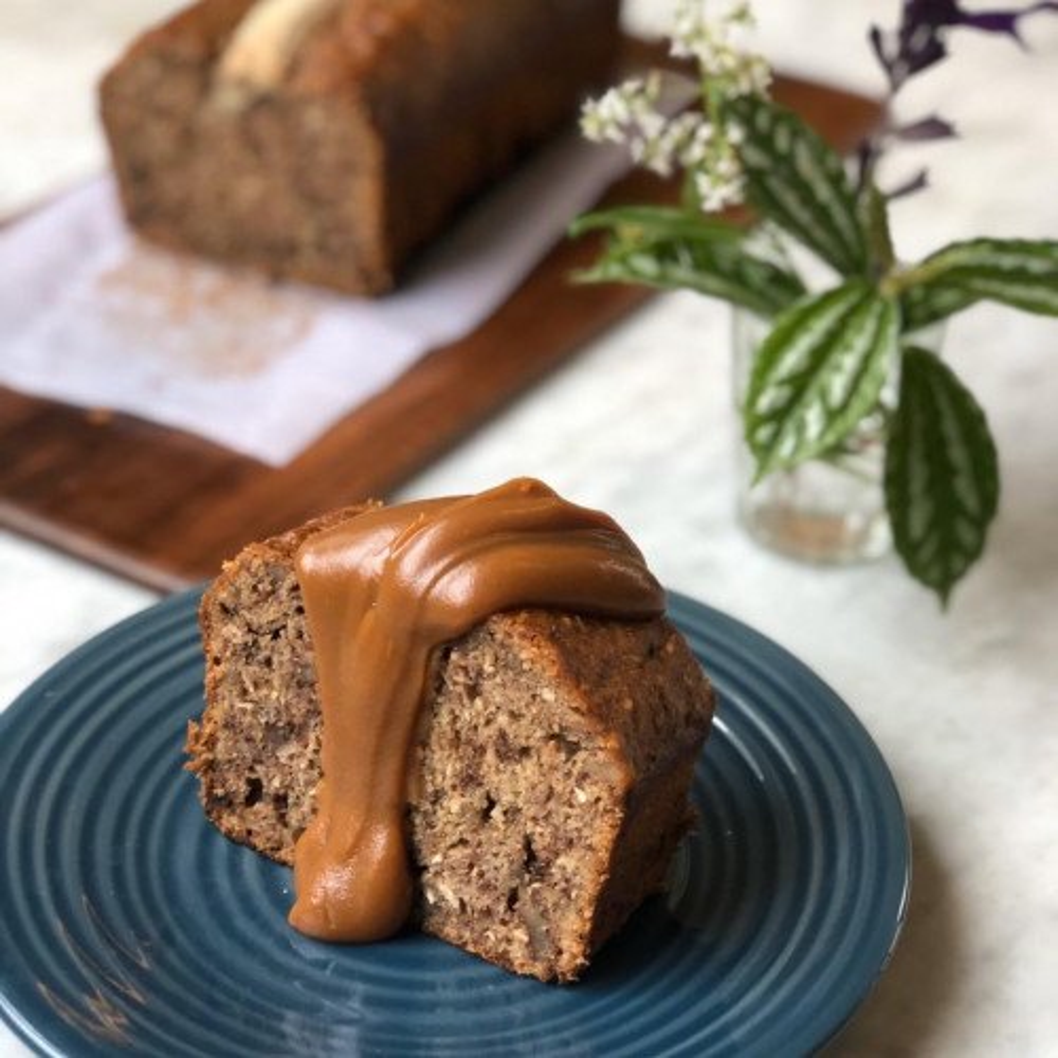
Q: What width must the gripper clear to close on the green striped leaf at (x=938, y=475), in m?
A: The physical width of the green striped leaf at (x=938, y=475) comes out to 0.030 m.
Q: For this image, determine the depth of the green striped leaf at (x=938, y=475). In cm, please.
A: The green striped leaf at (x=938, y=475) appears at a camera distance of 72.5 cm.
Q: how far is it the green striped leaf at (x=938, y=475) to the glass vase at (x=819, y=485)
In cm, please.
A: A string stretched from the green striped leaf at (x=938, y=475) to the glass vase at (x=819, y=485) would measure 5.9 cm.
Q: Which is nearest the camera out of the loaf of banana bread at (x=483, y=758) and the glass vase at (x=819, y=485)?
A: Of the two, the loaf of banana bread at (x=483, y=758) and the glass vase at (x=819, y=485), the one nearest the camera is the loaf of banana bread.
